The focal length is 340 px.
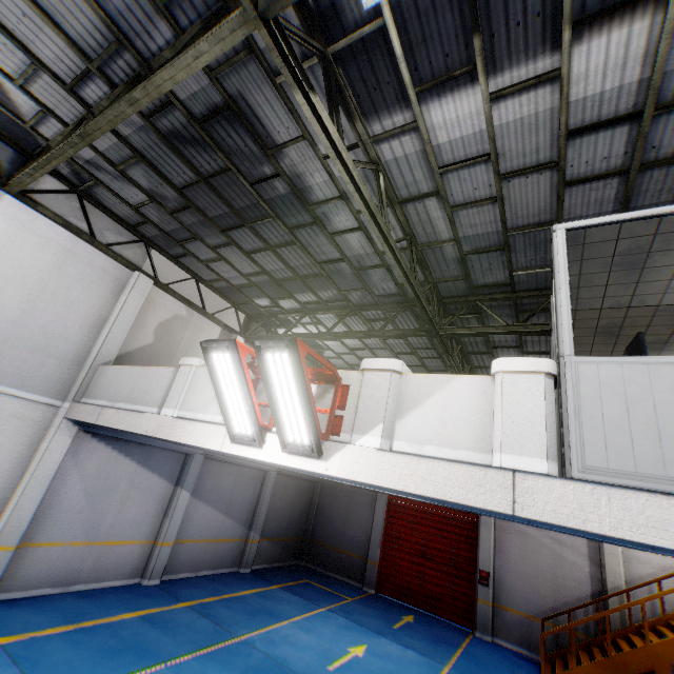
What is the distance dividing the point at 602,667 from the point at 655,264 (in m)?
10.4

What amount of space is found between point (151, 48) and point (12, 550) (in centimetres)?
1011

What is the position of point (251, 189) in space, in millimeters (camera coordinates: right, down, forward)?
(-1875, -3233, 7363)

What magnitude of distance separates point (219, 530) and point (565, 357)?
12.7 m

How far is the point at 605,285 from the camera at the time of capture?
4910 mm

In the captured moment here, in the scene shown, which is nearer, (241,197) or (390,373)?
(390,373)

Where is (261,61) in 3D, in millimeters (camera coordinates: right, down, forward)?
(-1118, -4089, 5004)

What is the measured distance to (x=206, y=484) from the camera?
38.3ft

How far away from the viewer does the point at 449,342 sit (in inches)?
420

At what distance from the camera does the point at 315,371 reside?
15.7 feet

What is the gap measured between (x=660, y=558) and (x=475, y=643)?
645 centimetres

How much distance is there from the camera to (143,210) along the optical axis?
8.96 m

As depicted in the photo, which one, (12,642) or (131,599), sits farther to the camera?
(131,599)

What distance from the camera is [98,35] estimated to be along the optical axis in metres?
5.22

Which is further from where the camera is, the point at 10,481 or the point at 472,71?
the point at 10,481

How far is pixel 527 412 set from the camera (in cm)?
342

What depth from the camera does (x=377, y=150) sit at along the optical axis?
5.98 meters

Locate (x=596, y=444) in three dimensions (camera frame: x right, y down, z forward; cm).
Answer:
(236, 98, 306)

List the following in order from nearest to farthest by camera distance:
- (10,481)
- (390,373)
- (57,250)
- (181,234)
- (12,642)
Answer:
(390,373) → (12,642) → (10,481) → (57,250) → (181,234)

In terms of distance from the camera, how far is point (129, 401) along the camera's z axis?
727 centimetres

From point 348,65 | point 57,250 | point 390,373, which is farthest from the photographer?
point 57,250

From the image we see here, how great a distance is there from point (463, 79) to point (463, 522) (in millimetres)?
14600

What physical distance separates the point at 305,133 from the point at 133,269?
22.3ft
